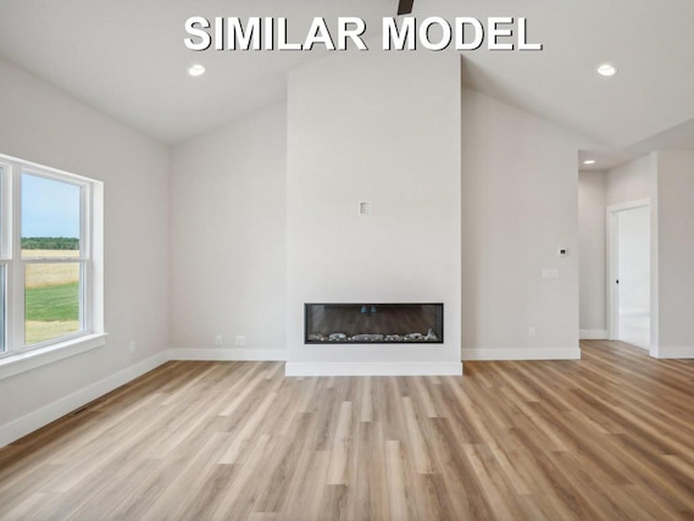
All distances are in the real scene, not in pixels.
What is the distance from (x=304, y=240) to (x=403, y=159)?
1468mm

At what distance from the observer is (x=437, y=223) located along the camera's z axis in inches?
177

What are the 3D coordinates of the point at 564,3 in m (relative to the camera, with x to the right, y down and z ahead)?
(1.85, -2.19, 3.30)

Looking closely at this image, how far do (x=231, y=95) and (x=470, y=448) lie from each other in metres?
4.29

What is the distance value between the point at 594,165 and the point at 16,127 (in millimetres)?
6825

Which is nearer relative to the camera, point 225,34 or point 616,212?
point 225,34

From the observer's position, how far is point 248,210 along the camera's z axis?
5212mm

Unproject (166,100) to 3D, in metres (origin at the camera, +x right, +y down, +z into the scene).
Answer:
(-1.87, -1.66, 4.20)

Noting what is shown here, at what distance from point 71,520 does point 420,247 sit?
3618 mm

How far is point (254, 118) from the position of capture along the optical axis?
523cm

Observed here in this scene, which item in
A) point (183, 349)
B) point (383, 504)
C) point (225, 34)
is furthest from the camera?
point (183, 349)

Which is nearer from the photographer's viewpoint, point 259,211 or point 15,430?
point 15,430

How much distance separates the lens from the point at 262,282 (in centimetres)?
518

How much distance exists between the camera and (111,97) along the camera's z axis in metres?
3.75

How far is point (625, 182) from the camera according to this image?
576 cm

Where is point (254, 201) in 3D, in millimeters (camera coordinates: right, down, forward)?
(-1195, -760, 5204)

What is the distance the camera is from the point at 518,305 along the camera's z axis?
5111mm

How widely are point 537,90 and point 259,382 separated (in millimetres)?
4573

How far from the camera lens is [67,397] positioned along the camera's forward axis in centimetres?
346

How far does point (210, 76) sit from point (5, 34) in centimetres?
169

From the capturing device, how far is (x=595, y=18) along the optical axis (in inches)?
130

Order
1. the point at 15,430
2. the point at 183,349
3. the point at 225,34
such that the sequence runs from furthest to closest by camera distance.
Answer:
the point at 183,349 > the point at 225,34 > the point at 15,430

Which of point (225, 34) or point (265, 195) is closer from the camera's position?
point (225, 34)
